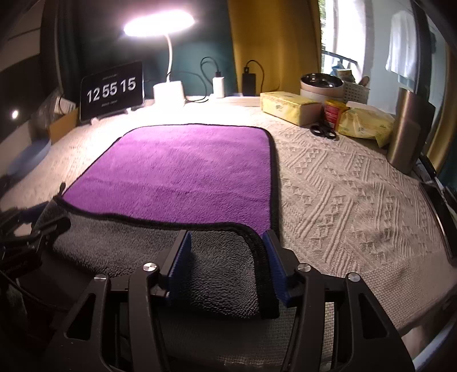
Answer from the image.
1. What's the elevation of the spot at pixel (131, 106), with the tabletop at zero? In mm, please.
21 millimetres
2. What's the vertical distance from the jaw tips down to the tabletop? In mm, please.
15 millimetres
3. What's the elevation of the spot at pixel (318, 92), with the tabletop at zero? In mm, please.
75 millimetres
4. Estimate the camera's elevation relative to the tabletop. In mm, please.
128 millimetres
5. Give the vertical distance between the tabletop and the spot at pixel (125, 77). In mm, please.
122 millimetres
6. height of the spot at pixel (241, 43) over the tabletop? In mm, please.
188 millimetres
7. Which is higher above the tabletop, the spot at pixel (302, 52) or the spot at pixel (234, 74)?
the spot at pixel (302, 52)
